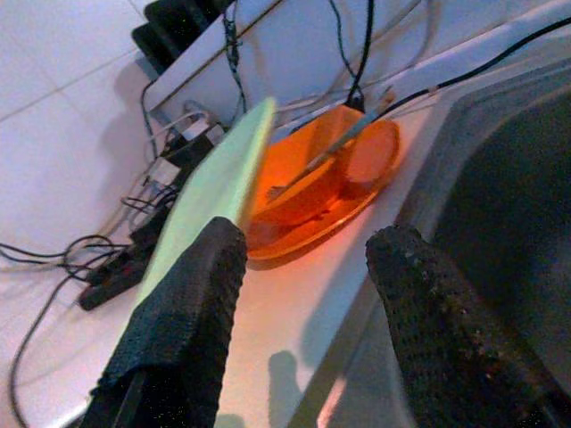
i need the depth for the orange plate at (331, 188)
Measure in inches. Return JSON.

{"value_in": 13.0}

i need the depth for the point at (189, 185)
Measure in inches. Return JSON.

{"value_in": 11.2}

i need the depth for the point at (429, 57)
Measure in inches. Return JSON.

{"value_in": 16.4}

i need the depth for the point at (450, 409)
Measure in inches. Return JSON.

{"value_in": 2.5}

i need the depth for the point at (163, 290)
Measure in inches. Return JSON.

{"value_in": 2.7}

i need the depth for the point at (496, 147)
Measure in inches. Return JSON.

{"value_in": 11.6}

